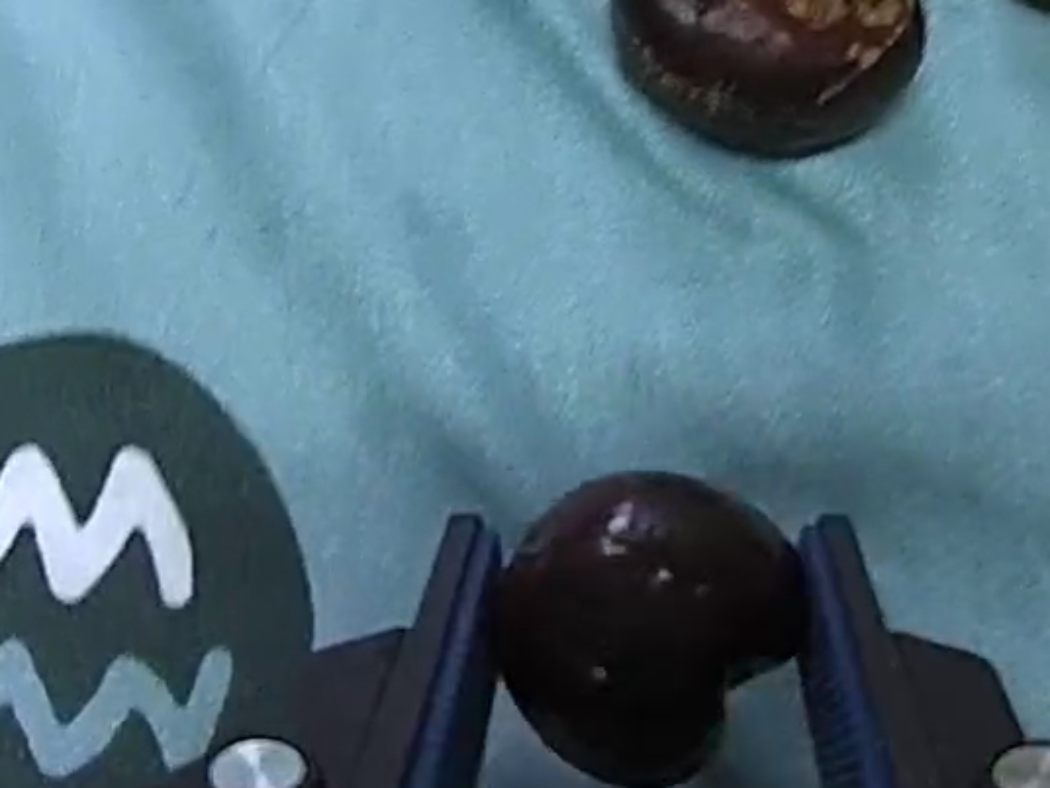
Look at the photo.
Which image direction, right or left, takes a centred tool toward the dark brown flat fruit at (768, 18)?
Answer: right
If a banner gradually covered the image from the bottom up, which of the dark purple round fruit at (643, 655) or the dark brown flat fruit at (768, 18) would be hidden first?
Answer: the dark purple round fruit
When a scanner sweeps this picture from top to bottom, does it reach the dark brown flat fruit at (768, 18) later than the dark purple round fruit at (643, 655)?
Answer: no
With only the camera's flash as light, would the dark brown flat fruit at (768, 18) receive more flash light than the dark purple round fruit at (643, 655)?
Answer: no
